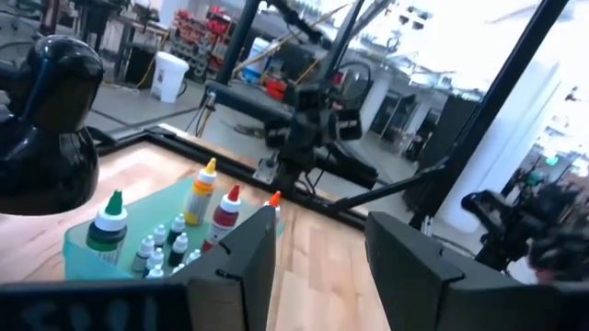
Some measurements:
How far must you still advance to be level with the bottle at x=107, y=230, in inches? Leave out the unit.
6.4

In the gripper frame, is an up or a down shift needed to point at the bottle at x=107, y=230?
down

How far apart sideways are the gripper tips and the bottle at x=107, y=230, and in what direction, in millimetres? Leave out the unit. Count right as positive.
-203

